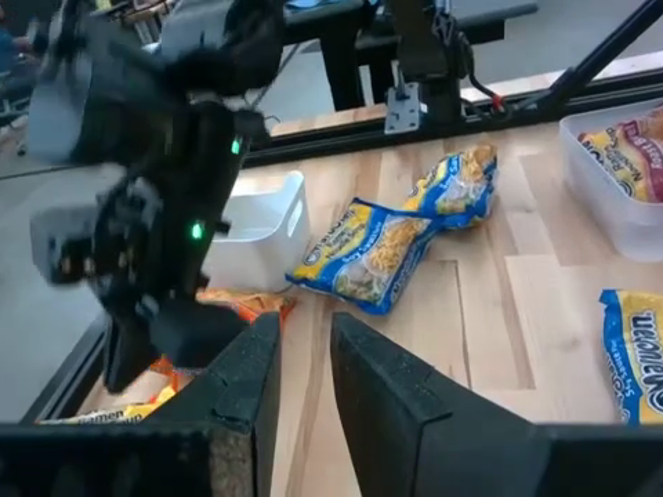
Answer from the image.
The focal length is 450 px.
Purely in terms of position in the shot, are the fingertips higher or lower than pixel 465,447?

higher

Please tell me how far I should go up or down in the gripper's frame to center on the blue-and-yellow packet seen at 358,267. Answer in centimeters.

down 10.9 centimeters

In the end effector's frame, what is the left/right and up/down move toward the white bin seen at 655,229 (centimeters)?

right 30.7 centimeters, then down 5.0 centimeters

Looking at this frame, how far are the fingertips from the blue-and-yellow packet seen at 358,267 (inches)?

13.5 inches

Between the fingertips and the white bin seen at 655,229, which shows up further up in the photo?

the white bin seen at 655,229

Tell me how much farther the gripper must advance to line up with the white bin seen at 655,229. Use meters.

0.251 meters

